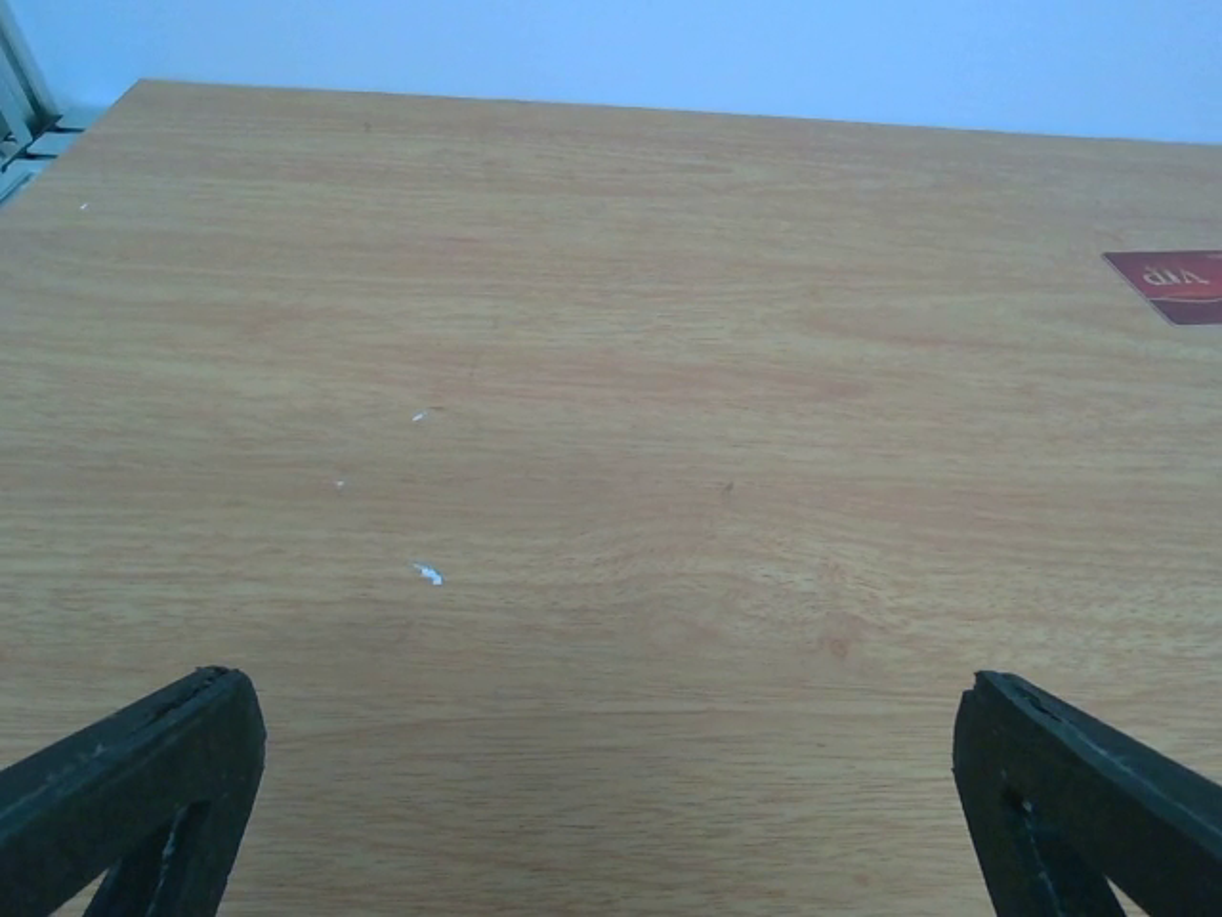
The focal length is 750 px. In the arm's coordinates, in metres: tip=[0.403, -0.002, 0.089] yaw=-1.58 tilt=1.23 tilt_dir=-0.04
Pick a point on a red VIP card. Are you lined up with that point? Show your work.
Red VIP card: pixel (1177, 281)
Where the gripper would land if it went straight down: (580, 894)
Gap right in the picture ≈ 0.254 m
Gap up in the picture ≈ 0.242 m
Picture right, in the arm's axes = (cos(yaw), sin(yaw)) = (cos(-1.58), sin(-1.58)) = (-0.009, -1.000)
Picture up, in the arm's axes = (-sin(yaw), cos(yaw)) = (1.000, -0.009)
Move = gap right × picture right + gap up × picture up = 0.254 × (-0.009, -1.000) + 0.242 × (1.000, -0.009) = (0.240, -0.256) m
Target = tip + move = (0.403, -0.002) + (0.240, -0.256) = (0.643, -0.258) m
Length of the move = √(0.240² + (-0.256)²) = 0.351 m
Lined up (within 0.02 m)? 0.351 ≥ 0.02, so no
